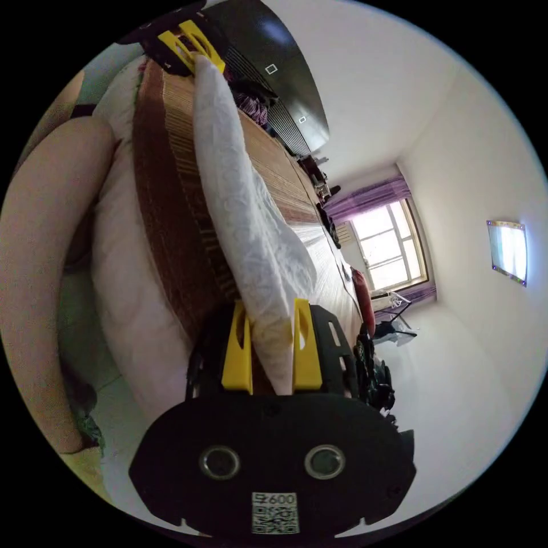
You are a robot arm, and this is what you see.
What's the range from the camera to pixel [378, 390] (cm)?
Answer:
Close to 81.6 cm.
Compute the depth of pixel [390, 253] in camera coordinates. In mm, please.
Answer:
Close to 5593 mm.
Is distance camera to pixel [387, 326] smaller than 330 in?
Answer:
yes
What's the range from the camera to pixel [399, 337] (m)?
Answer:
Around 3.558 m.
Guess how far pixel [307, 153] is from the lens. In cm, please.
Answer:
Somewhere near 258.5 cm.
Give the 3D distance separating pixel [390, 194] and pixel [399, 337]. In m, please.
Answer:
Roughly 4.994 m.
